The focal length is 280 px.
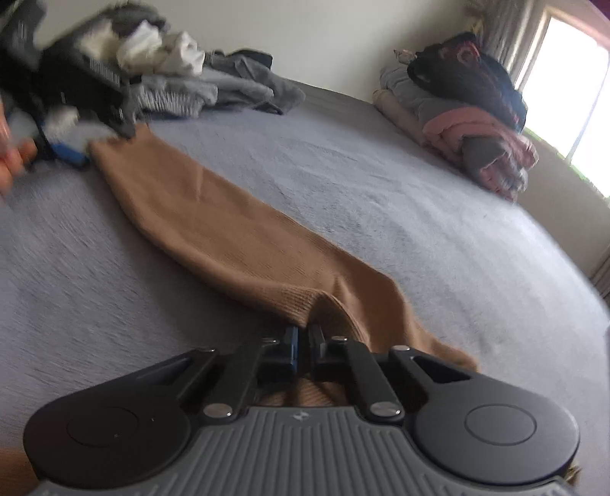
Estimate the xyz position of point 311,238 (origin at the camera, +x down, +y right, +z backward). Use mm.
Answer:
(-16, 9, -229)

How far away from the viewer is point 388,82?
108.0cm

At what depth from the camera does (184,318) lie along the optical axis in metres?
0.153

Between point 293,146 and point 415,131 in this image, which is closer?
point 293,146

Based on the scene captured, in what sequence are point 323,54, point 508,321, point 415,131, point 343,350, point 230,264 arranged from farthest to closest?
1. point 323,54
2. point 415,131
3. point 508,321
4. point 230,264
5. point 343,350

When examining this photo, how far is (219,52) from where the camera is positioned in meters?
0.568

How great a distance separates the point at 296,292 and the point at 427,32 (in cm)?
243.8

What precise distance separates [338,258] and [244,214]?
83mm

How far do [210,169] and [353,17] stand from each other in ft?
6.017

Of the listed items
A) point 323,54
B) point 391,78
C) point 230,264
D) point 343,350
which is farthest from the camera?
point 323,54

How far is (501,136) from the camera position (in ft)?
2.383

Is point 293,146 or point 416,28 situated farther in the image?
point 416,28

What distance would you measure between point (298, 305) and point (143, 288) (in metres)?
0.099

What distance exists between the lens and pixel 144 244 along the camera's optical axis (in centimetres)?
18.2

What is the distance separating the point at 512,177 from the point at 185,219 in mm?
1172

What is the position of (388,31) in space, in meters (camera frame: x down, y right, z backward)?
(-1.589, 0.618, -1.445)

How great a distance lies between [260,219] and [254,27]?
1600 mm

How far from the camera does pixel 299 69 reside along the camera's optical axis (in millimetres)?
1486

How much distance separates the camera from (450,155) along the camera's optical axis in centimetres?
85.4

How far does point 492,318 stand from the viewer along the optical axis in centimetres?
26.6

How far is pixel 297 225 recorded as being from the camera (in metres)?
0.235

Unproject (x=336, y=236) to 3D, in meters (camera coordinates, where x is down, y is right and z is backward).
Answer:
(-0.020, 0.033, -0.265)
